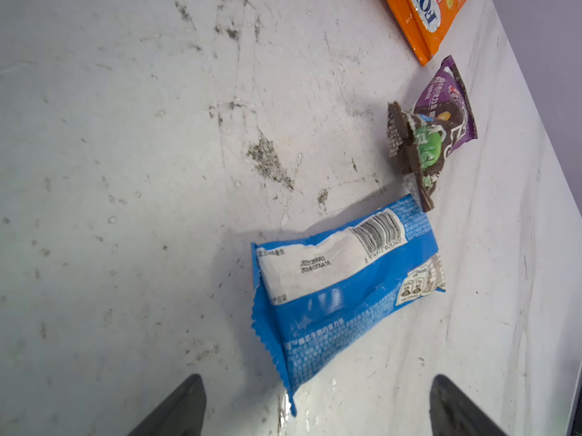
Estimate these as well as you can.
First claim: the orange packet located at column 425, row 17 is not nearer the camera than the small blue crinkly snack packet located at column 339, row 278. Second claim: the small blue crinkly snack packet located at column 339, row 278 is not nearer the camera than the orange packet located at column 425, row 17. Which is accurate, the first claim or the second claim? The first claim.
Rotating the picture 90 degrees counterclockwise, which would sit farther left, the orange packet located at column 425, row 17 or the small blue crinkly snack packet located at column 339, row 278? The orange packet.
Shifting the gripper to the camera's left: is that moving closer to the orange packet located at column 425, row 17? No.
